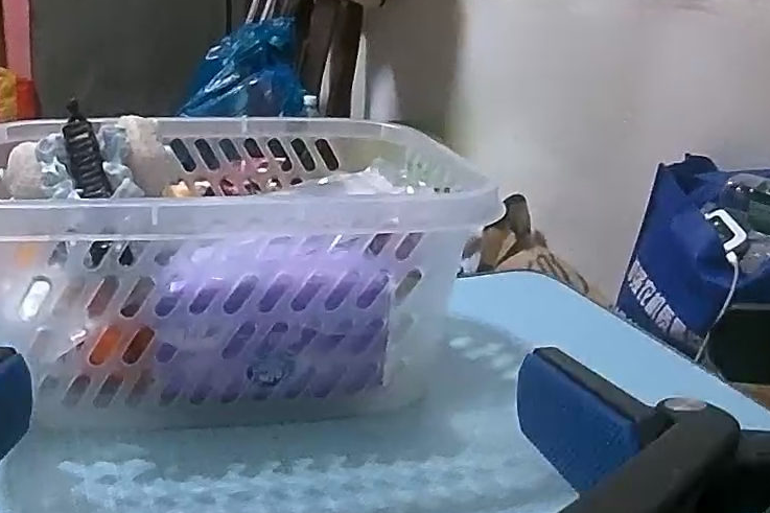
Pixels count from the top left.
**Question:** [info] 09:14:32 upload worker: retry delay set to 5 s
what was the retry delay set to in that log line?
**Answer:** the retry delay was set to 5 s.

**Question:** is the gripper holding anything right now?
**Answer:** no, nothing

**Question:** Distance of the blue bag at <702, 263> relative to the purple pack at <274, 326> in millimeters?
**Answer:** 588

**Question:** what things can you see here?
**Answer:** plastic basket, purple pack, hair clip, light blue table, blue bags, white cable, gripper jaws

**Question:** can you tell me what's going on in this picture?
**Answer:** a clear plastic basket full of odds and ends sits on a light blue table, with open gripper jaws in front and some bags in the background.

